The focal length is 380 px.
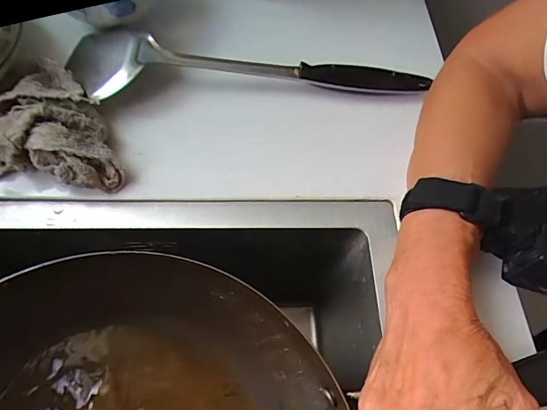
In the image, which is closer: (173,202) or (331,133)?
(173,202)

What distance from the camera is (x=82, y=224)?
11.52 inches

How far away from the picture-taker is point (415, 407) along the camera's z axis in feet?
0.639

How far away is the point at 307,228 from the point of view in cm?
29.8

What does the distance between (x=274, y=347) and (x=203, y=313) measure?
0.209ft

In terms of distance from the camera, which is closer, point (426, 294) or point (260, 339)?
point (426, 294)

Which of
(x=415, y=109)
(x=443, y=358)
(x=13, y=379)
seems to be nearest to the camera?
(x=443, y=358)

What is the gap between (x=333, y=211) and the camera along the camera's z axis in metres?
0.310

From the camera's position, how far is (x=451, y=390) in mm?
190

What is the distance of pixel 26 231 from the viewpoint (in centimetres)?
28.7

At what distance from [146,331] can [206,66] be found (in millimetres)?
236

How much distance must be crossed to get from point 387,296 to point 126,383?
0.219 metres

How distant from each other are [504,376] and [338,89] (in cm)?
25.8

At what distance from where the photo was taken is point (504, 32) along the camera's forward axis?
28.1 centimetres

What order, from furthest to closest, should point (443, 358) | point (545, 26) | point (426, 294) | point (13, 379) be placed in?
point (13, 379), point (545, 26), point (426, 294), point (443, 358)

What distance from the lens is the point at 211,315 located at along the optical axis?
310mm

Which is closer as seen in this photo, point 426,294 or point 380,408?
point 380,408

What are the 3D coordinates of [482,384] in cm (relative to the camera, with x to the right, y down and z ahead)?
(10.4, 8.9, 18.8)

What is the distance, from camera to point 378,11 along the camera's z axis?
508 millimetres

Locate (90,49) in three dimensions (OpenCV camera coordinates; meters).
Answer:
(-0.170, -0.144, 0.350)

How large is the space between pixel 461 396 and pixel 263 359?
0.528 feet

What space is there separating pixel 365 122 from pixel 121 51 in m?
0.234

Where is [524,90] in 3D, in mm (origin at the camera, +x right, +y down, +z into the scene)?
(192, -88, 289)
